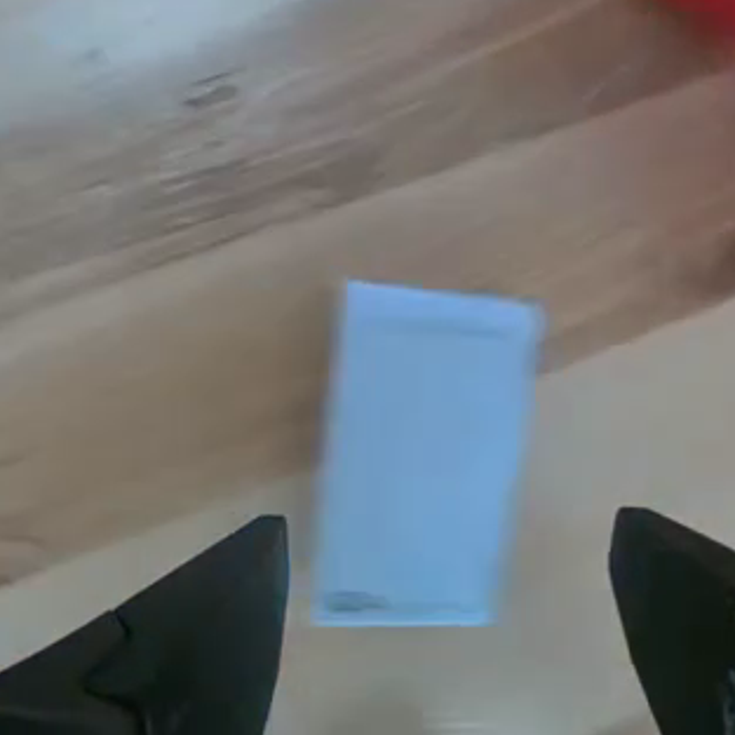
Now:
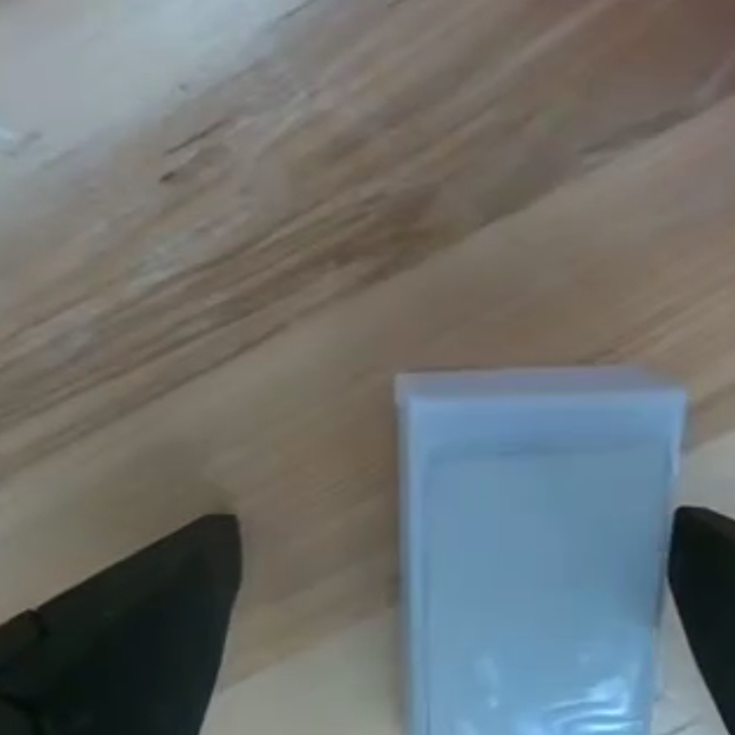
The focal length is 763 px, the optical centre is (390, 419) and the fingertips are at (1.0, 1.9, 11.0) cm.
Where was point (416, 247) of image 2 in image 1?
[368, 185]
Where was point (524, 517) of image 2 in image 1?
[423, 384]
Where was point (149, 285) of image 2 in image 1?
[162, 179]
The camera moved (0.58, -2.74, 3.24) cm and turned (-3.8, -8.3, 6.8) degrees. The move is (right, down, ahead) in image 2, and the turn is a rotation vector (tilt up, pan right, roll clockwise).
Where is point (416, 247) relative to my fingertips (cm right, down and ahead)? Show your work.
In image 1: (368, 185)
Lens distortion: small
With the camera's turn undone = (368, 185) rotated by (3.8, 8.3, -6.8) degrees = (448, 125)
Parallax in y = 125 − 247 = -122 px
Pixels from centre = 125 − 419 = -294 px
Depth = (focal length × move down − pixels from centre × move ahead) / parallax = (763 × (-2.74) − (-294) × 3.24) / (-122) = (-2090.62 − (-952.56)) / (-122) = -1138.06 / (-122) = 9.3 cm
Right of the camera = (x − centre x) × depth / focal length = (416 − 390) × 9.3 / 763 = 0.3 cm
Down from the camera = (y − centre y) × depth / focal length = (247 − 419) × 9.3 / 763 = -2.1 cm
From the fingertips = (right, down, depth) − fingertips = (0.3, -2.1, 9.3) − (1.0, 1.9, 11.0) = (-0.7, -4.0, -1.7) cm
Between the fingers? no
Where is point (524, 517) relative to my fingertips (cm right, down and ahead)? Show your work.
In image 1: (423, 384)
Lens distortion: small
With the camera's turn undone = (423, 384) rotated by (3.8, 8.3, -6.8) degrees = (528, 322)
Parallax in y = 322 − 517 = -195 px
Pixels from centre = 322 − 419 = -97 px
Depth = (focal length × move down − pixels from centre × move ahead) / parallax = (763 × (-2.74) − (-97) × 3.24) / (-195) = (-2090.62 − (-314.28)) / (-195) = -1776.34 / (-195) = 9.1 cm
Right of the camera = (x − centre x) × depth / focal length = (524 − 390) × 9.1 / 763 = 1.6 cm
Down from the camera = (y − centre y) × depth / focal length = (517 − 419) × 9.1 / 763 = 1.2 cm
From the fingertips = (right, down, depth) − fingertips = (1.6, 1.2, 9.1) − (1.0, 1.9, 11.0) = (0.6, -0.7, -1.9) cm
Between the fingers? maybe
